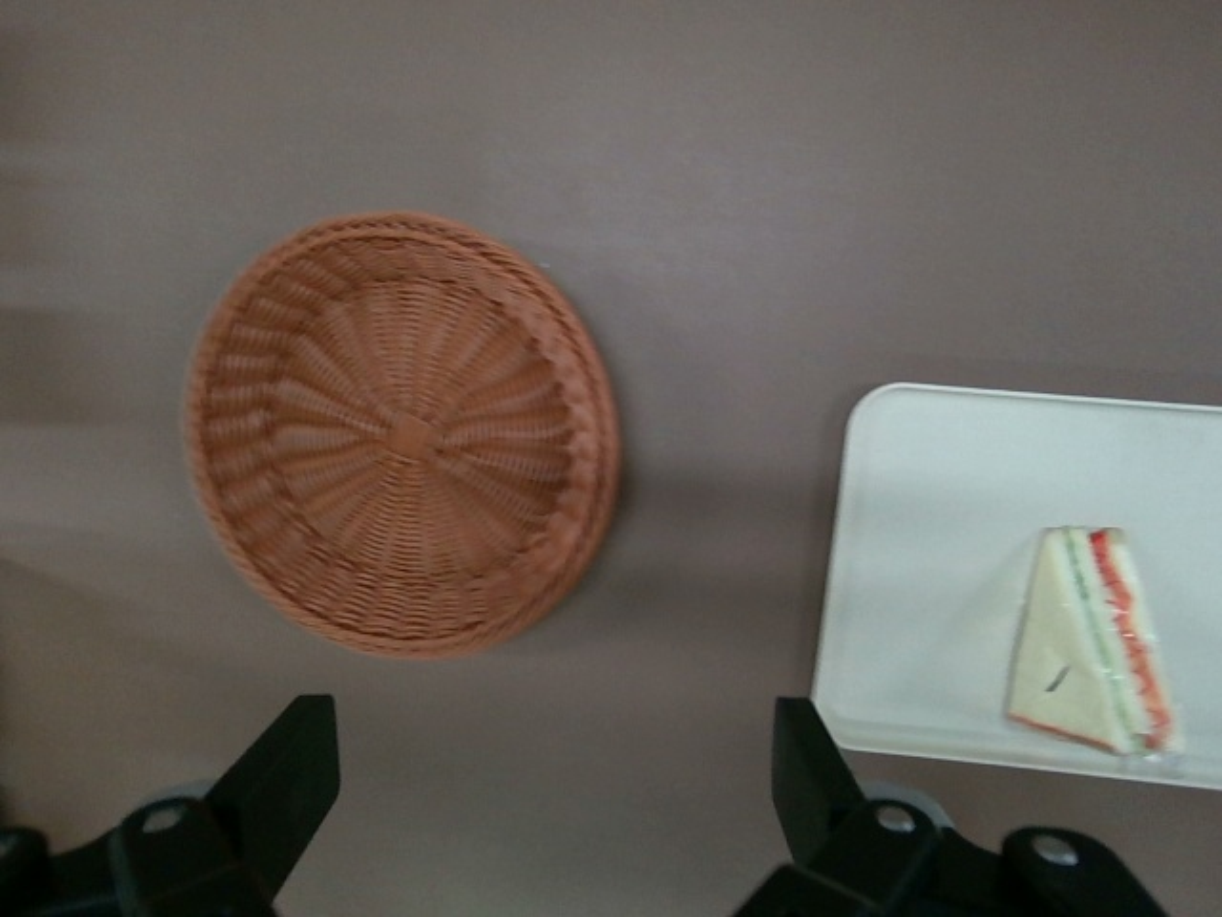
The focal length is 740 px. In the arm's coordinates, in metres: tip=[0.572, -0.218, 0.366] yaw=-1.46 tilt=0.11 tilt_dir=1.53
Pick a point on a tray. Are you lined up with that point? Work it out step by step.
Tray: at (915, 575)
Going straight down, the gripper lands at: (649, 465)
Offset right in the image ≈ 0.186 m
Offset up in the image ≈ -0.077 m
Image right, in the arm's axes = (cos(yaw), sin(yaw)) = (cos(-1.46), sin(-1.46)) = (0.111, -0.994)
Image up, in the arm's axes = (-sin(yaw), cos(yaw)) = (0.994, 0.111)
Move = offset right × image right + offset up × image up = 0.186 × (0.111, -0.994) + (-0.077) × (0.994, 0.111) = (-0.056, -0.193) m
Goal = tip + move = (0.572, -0.218) + (-0.056, -0.193) = (0.516, -0.411) m
Length of the move = √((-0.056)² + (-0.193)²) = 0.201 m
Lined up (within 0.02 m)? 0.201 ≥ 0.02, so no
